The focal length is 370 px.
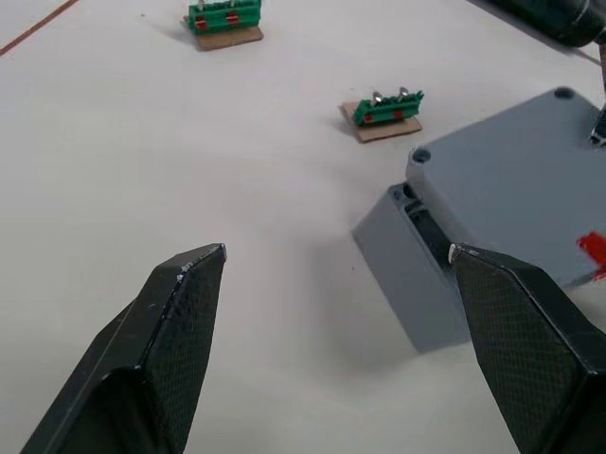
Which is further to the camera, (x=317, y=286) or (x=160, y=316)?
(x=317, y=286)

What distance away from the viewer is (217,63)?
22.2cm

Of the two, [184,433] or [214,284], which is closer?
[184,433]

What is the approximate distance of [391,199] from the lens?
0.159m

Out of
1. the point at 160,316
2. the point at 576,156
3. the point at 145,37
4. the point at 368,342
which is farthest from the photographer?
the point at 145,37

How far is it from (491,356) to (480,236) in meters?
0.063

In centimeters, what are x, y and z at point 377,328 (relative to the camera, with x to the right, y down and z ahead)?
(3.4, 4.8, 17.3)

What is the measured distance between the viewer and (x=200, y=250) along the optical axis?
0.301ft

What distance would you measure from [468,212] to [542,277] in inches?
2.62

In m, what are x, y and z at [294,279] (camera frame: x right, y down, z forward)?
(-0.005, 0.025, 0.172)

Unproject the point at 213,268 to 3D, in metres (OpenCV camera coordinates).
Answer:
(-0.022, 0.010, 0.090)

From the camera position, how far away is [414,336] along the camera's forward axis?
0.170 metres

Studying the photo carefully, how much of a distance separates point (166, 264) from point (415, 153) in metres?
0.109

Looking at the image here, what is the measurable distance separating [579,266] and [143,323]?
5.29 inches

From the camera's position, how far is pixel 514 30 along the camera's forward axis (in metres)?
0.343

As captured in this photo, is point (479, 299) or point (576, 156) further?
point (576, 156)

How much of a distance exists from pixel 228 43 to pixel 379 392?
212 millimetres

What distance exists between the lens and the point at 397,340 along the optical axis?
0.172 meters

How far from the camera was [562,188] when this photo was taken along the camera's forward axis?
0.135m

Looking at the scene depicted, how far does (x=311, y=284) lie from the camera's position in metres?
0.174

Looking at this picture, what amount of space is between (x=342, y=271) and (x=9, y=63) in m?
0.195

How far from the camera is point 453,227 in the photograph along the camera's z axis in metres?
0.141

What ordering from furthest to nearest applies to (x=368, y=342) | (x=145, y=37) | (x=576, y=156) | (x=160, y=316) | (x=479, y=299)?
(x=145, y=37) → (x=368, y=342) → (x=576, y=156) → (x=479, y=299) → (x=160, y=316)
